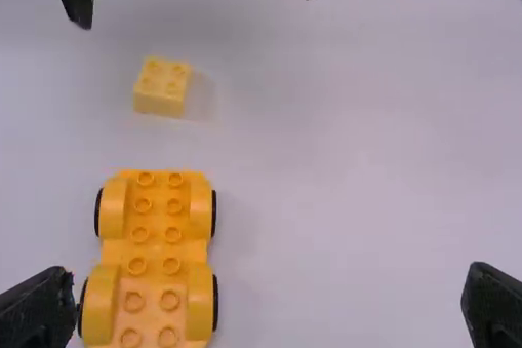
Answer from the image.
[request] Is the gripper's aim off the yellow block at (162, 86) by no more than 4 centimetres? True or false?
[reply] false
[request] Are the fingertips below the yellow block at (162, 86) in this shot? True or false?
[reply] true
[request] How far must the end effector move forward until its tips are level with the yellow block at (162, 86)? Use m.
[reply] 0.184 metres
